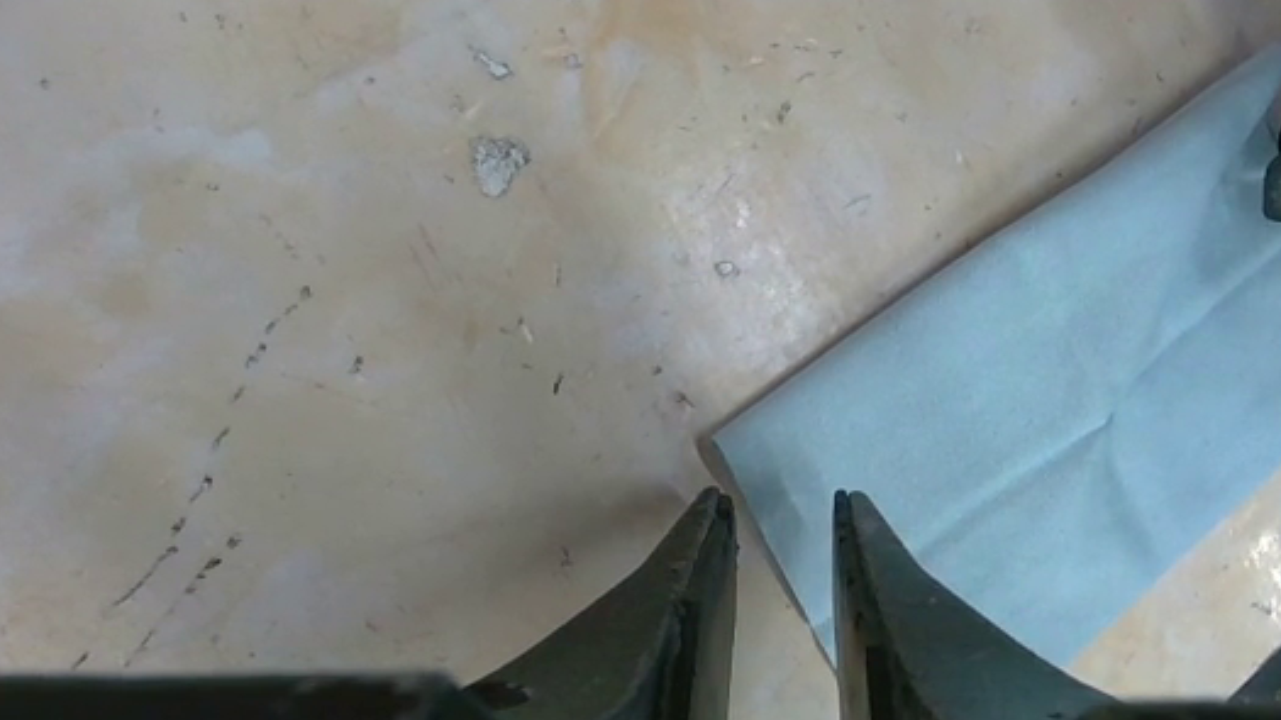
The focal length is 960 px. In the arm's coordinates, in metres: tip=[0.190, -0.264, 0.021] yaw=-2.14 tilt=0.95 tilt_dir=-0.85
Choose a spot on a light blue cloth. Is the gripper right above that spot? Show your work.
Light blue cloth: pixel (1084, 394)
Going straight down, the gripper lands at: (764, 511)
Gap right in the image: about 0.065 m
Gap up in the image: about 0.020 m
Image right, in the arm's axes = (cos(yaw), sin(yaw)) = (cos(-2.14), sin(-2.14)) = (-0.539, -0.842)
Image up, in the arm's axes = (-sin(yaw), cos(yaw)) = (0.842, -0.539)
Move = gap right * image right + gap up * image up = 0.065 * (-0.539, -0.842) + 0.020 * (0.842, -0.539) = (-0.018, -0.066) m
Goal = tip + move = (0.190, -0.264) + (-0.018, -0.066) = (0.172, -0.330) m
Distance to move = sqrt((-0.018)^2 + (-0.066)^2) = 0.068 m
Lined up (within 0.02 m)? 0.068 >= 0.02, so no
